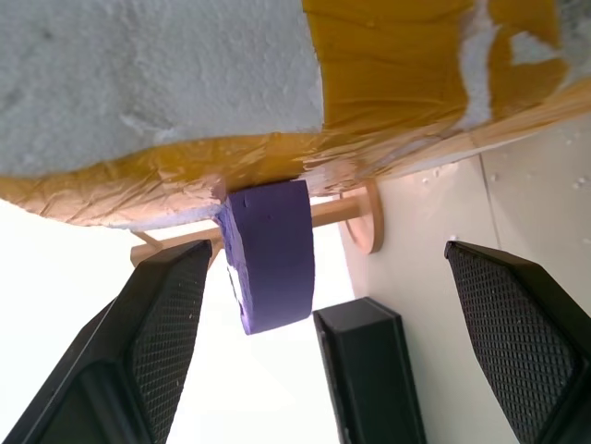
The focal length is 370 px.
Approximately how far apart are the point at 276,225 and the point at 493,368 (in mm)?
60

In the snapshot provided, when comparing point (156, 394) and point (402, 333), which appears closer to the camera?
point (156, 394)

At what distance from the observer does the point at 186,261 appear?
0.271ft

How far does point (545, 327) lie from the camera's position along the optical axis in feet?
0.211

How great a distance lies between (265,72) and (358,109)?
1.7 centimetres

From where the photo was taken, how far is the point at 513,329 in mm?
73

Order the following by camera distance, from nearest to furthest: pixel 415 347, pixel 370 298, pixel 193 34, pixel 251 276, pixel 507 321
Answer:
pixel 193 34 → pixel 507 321 → pixel 251 276 → pixel 415 347 → pixel 370 298

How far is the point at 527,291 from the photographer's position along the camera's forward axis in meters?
0.070

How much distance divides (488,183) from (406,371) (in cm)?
28.0

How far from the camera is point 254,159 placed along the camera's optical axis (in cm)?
6.7

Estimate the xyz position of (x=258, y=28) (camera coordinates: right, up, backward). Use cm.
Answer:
(-0.6, 2.8, -5.3)

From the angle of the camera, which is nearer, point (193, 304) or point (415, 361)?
point (193, 304)

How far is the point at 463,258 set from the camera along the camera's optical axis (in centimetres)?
9.7

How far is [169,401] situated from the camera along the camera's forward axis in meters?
0.072

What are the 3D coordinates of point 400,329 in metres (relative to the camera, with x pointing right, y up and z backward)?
(0.114, -0.118, -0.399)

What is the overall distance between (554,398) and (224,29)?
8.1cm

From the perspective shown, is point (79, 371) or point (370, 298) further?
point (370, 298)

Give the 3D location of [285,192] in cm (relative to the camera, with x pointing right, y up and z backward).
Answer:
(-0.3, 0.7, -9.1)

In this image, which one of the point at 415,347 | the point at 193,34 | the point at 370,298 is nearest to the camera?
the point at 193,34

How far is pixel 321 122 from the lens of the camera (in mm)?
61

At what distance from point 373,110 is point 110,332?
2.28 inches

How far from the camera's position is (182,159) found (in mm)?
62
